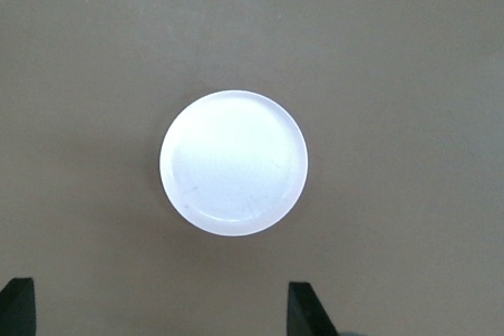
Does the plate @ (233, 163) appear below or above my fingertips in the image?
In the image, the plate @ (233, 163) is above the fingertips.
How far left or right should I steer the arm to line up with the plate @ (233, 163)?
That's 0.066 m to the right.
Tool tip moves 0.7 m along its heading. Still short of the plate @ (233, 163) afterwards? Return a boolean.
False
